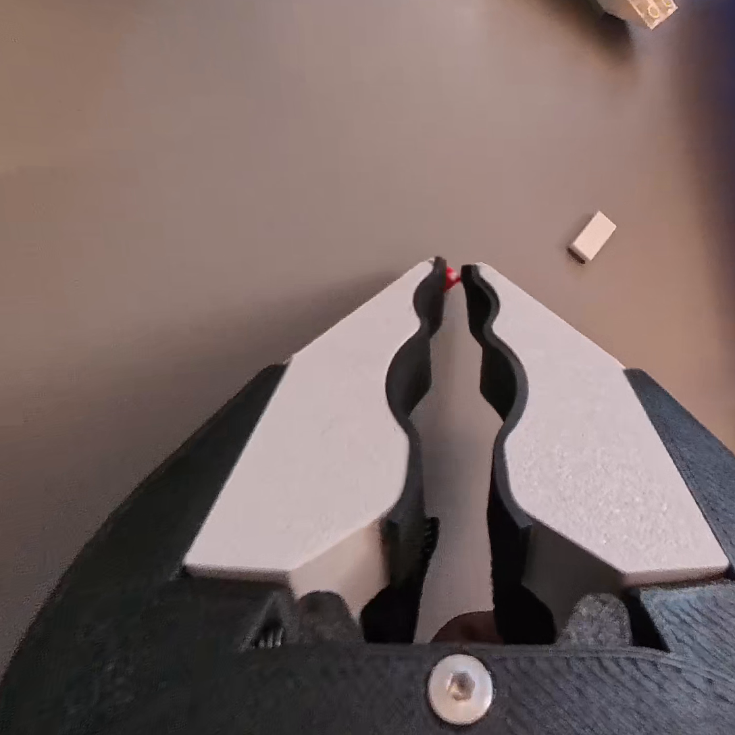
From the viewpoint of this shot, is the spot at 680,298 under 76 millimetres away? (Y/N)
N.
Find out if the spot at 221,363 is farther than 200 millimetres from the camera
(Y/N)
N.
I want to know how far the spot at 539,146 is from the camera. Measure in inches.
6.5 inches.
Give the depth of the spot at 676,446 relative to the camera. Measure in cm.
7.6 centimetres.
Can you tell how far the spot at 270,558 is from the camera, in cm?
7.1 centimetres.
